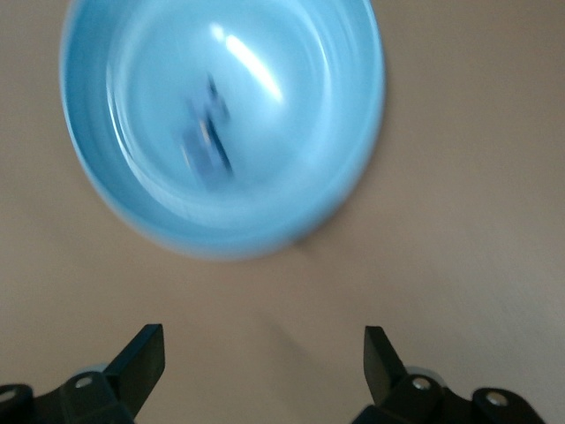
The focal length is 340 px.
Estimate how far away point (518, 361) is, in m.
0.214
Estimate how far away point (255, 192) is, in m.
0.221
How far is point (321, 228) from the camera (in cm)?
22.3
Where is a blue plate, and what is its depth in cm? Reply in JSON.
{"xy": [224, 118], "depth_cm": 21.9}
